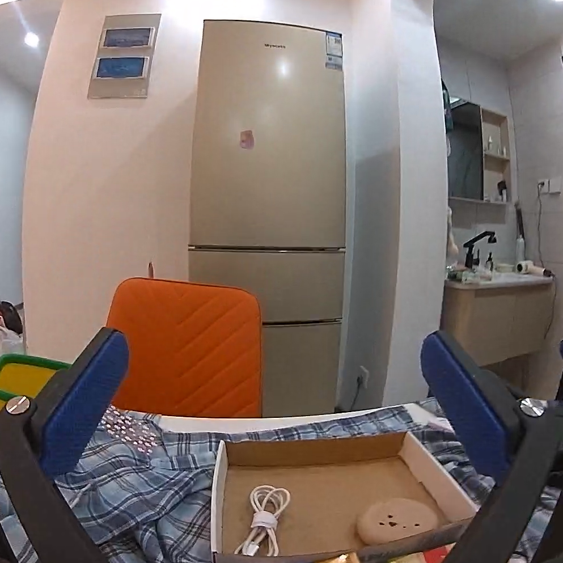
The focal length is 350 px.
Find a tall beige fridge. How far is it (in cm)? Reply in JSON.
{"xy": [269, 144], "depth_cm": 113.1}
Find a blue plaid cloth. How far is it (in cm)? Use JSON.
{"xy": [143, 507], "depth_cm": 23.3}
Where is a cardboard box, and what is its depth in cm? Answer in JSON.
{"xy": [331, 479], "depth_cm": 33.3}
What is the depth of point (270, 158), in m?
1.13
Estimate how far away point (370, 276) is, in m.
1.52
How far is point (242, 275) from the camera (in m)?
1.12
